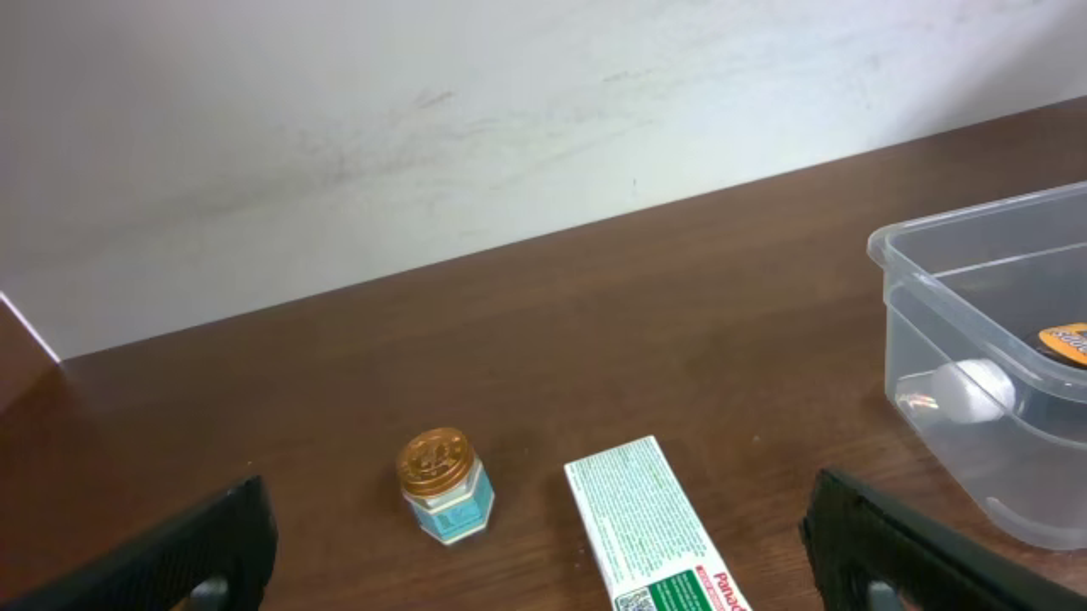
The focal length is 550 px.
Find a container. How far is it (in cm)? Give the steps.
Pixel: (982, 263)
Edges: (977, 207), (977, 503)
Apparent size = 503 − 207 = 296 px
True size ≈ 14.0 cm
Depth = focal length × true size ÷ apparent size = 550 × 14.0 ÷ 296 = 26.0 cm
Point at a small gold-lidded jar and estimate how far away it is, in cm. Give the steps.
Pixel: (439, 467)
Edges: (420, 434), (470, 534)
Apparent size = √((470 − 420)² + (534 − 434)²) = 112 px
True size ≈ 6.0 cm
Depth = focal length × true size ÷ apparent size = 550 × 6.0 ÷ 112 = 29.5 cm
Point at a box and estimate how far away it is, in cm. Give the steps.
Pixel: (658, 559)
Edges: (597, 558), (699, 521)
Apparent size = √((699 − 597)² + (558 − 521)²) = 109 px
True size ≈ 4.7 cm
Depth = focal length × true size ÷ apparent size = 550 × 4.7 ÷ 109 = 23.7 cm
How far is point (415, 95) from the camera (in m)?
0.536
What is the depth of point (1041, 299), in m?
0.291
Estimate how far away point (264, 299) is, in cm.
63.2
